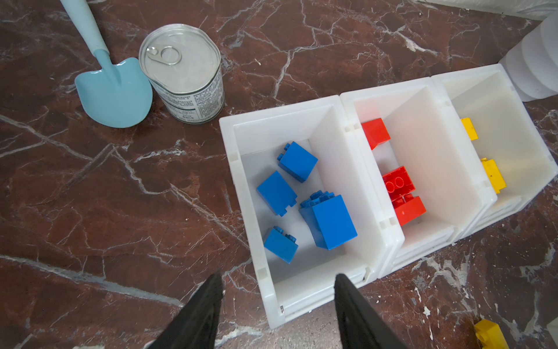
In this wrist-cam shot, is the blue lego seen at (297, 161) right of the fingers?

yes

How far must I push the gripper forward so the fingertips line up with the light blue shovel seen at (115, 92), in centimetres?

approx. 19.0 cm

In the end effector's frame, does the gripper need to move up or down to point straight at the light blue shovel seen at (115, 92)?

up

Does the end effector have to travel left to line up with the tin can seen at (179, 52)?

yes

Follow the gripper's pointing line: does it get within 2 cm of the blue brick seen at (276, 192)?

no

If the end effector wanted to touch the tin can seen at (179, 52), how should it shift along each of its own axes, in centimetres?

left 9.9 cm; up 10.1 cm; forward 17.1 cm

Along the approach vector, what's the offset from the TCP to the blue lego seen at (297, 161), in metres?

approx. 0.159 m

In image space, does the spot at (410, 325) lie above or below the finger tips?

below

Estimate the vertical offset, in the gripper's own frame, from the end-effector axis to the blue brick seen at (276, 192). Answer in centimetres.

down 3.2 cm

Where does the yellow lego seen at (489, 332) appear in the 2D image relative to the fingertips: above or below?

below

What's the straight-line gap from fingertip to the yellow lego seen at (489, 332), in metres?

approx. 0.318 m

